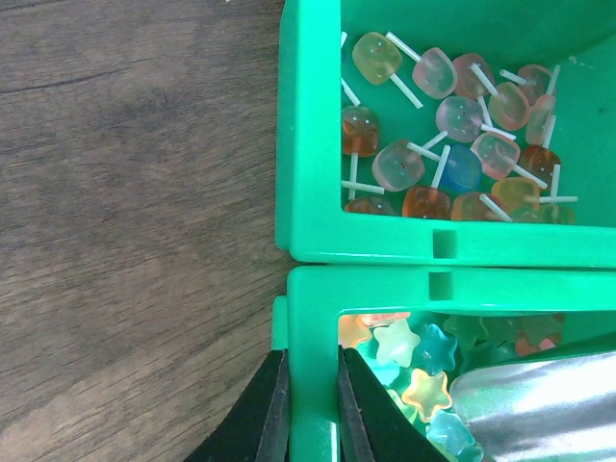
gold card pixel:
not found
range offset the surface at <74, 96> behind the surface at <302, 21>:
59 millimetres
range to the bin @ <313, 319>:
80 millimetres
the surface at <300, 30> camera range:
84 millimetres
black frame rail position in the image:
no black frame rail visible
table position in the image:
<126, 213>
